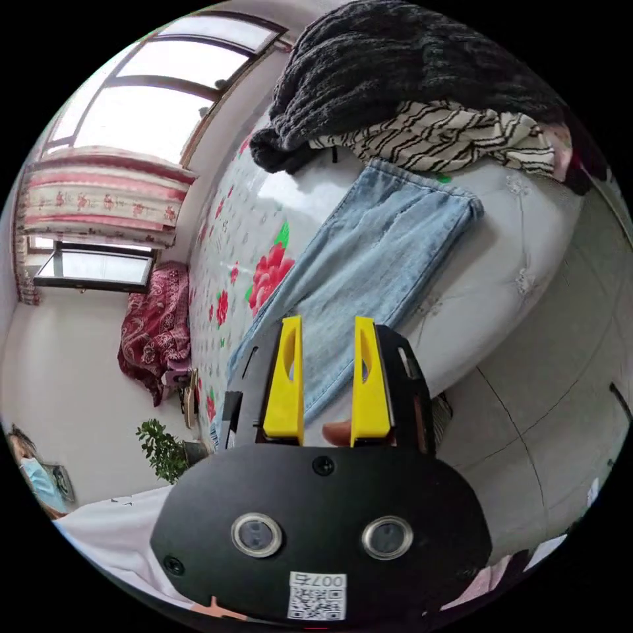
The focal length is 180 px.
At what distance from the camera does pixel (240, 298) appear? Measure in cm.

52.6 centimetres

At what distance from the camera does pixel (376, 290) appear? Measure in cm.

20.8 centimetres

At what distance from the camera does pixel (404, 304) appear? Measure in cm.

18.0 centimetres

At what distance from the camera does pixel (442, 293) appear? Measure in cm.

16.3 centimetres

At what distance from the camera does pixel (348, 281) appear? Measure in cm.

23.4 centimetres

At what distance from the camera does pixel (159, 311) appear? Measure in cm.

119.5 centimetres

Based on this photo, what's the distance between pixel (180, 265) and pixel (442, 293)? Measure in cm.

212.9 centimetres

